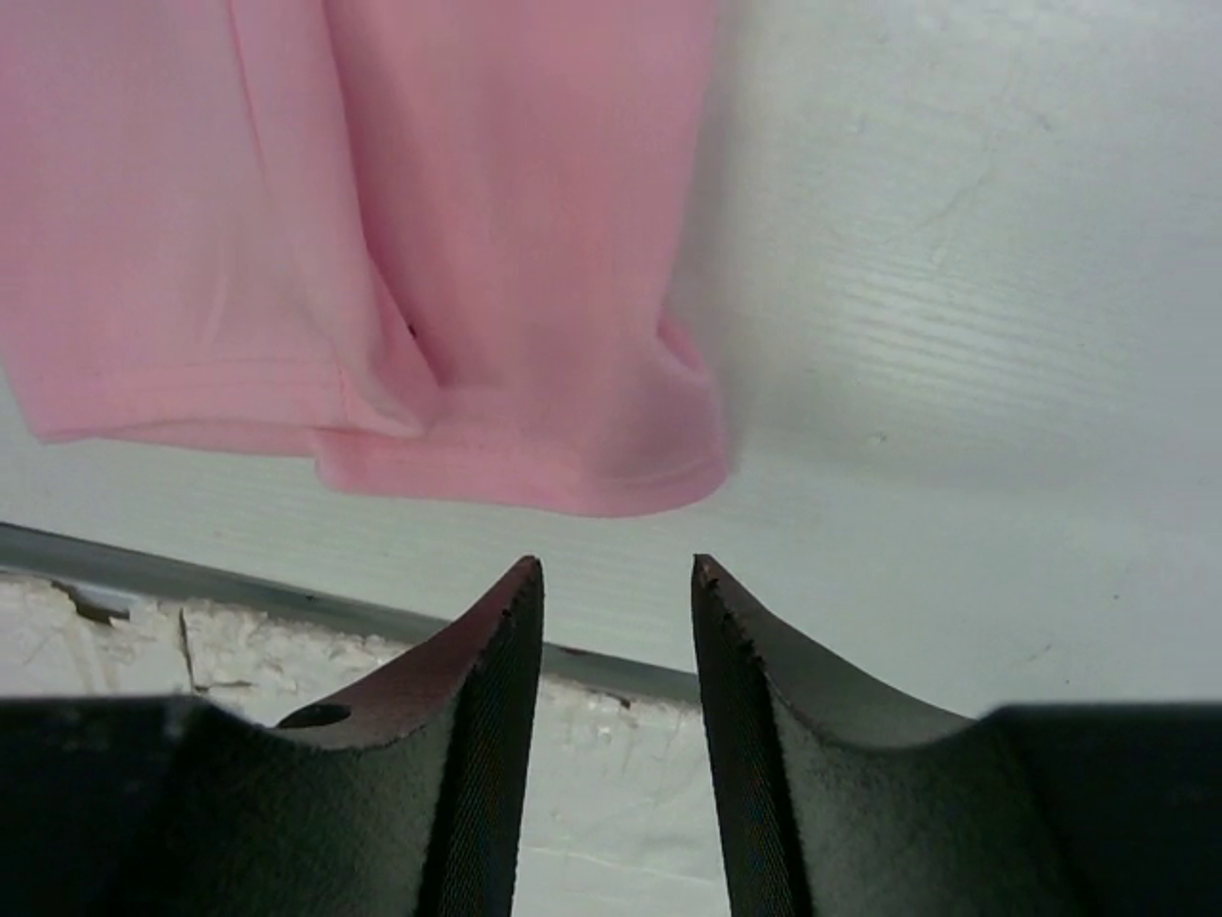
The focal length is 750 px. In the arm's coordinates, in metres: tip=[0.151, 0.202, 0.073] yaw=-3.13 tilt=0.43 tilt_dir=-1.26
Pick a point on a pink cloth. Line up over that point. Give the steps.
Pink cloth: pixel (363, 237)
Going straight down, the gripper lands at: (653, 430)
Error right in the image: about -0.069 m
Error up in the image: about 0.052 m
Image right, in the arm's axes = (cos(yaw), sin(yaw)) = (cos(-3.13), sin(-3.13)) = (-1.000, -0.012)
Image up, in the arm's axes = (-sin(yaw), cos(yaw)) = (0.012, -1.000)
Move = error right * image right + error up * image up = -0.069 * (-1.000, -0.012) + 0.052 * (0.012, -1.000) = (0.070, -0.051) m
Goal = tip + move = (0.151, 0.202) + (0.070, -0.051) = (0.221, 0.151) m
Length of the move = sqrt(0.070^2 + (-0.051)^2) = 0.087 m
Lined up already (within 0.02 m)? 0.087 >= 0.02, so no
